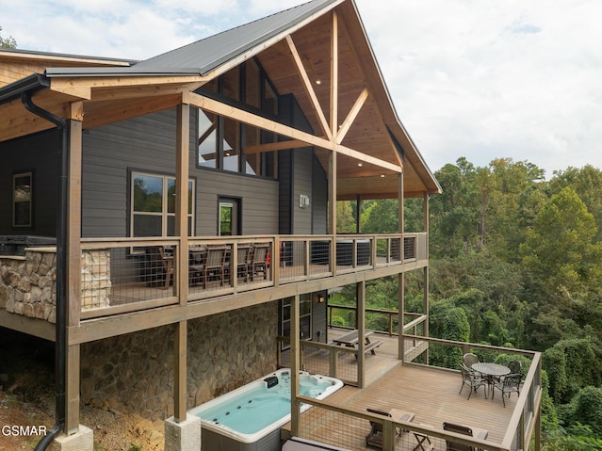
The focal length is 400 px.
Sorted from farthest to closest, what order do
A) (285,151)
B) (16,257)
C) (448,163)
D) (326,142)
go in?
(448,163) → (285,151) → (326,142) → (16,257)

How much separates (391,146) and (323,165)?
7.85ft

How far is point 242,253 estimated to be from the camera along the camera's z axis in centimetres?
971

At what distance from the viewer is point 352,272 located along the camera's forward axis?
9803 millimetres

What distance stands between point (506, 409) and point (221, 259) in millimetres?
7514

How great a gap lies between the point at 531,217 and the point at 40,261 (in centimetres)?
3344

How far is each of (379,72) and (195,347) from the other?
822 centimetres

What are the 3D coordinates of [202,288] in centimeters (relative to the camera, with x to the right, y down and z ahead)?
(-161, 103, 658)

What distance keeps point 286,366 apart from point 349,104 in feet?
25.4

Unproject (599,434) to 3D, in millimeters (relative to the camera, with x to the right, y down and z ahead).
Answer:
(11724, 8209, 15814)

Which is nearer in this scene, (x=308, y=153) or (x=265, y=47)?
(x=265, y=47)

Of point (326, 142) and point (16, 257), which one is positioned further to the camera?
point (326, 142)

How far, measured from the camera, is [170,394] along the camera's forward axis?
844 cm

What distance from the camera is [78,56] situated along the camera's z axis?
9.12 m

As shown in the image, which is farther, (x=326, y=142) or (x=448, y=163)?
(x=448, y=163)

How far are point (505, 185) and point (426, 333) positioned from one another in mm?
30085

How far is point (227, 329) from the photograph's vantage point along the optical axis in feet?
32.7

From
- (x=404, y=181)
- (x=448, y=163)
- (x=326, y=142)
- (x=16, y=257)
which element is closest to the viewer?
(x=16, y=257)

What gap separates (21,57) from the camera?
8.70 m

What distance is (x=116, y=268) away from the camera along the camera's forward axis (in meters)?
7.53

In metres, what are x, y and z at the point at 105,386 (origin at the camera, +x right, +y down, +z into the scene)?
(-3.51, 2.90, 7.26)

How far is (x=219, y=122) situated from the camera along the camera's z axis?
10081 millimetres

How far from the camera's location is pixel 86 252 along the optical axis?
4.62 m
